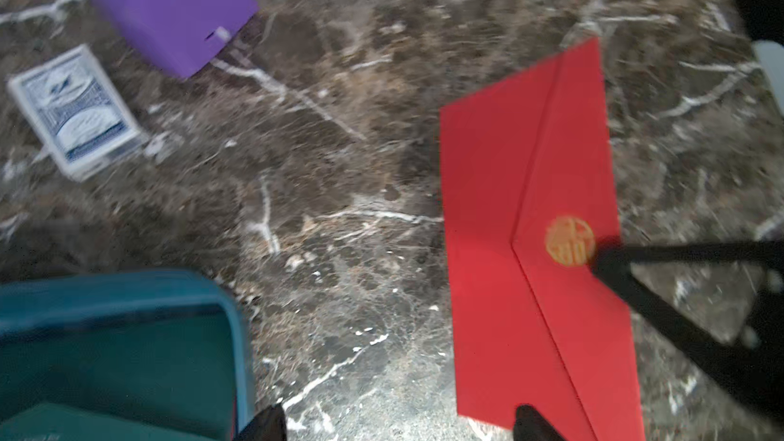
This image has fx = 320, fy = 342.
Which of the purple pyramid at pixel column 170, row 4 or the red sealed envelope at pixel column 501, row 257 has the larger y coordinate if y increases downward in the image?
the red sealed envelope

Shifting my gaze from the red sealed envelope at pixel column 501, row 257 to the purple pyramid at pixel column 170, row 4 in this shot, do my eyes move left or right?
left

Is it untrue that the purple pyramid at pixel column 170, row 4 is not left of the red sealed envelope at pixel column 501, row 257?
yes

